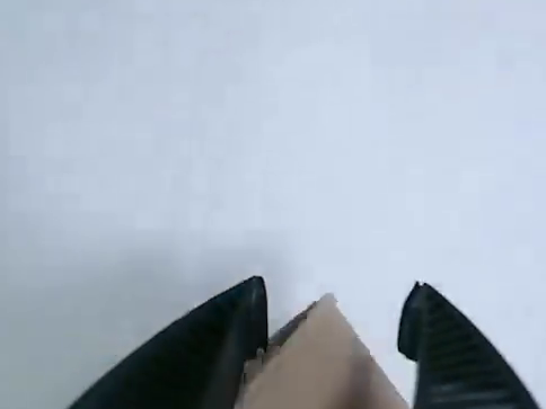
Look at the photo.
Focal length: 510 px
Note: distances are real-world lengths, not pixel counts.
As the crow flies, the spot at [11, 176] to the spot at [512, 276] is 7.0 inches.
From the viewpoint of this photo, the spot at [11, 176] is 6.7 inches away.
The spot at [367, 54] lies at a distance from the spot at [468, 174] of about 2.5 inches.
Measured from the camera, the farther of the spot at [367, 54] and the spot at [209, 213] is the spot at [367, 54].
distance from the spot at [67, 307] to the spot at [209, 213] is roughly 2.1 inches
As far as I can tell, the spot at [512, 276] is 7.2 inches from the camera.
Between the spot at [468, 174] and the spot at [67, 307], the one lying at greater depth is the spot at [468, 174].
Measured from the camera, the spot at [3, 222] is 6.5 inches away.
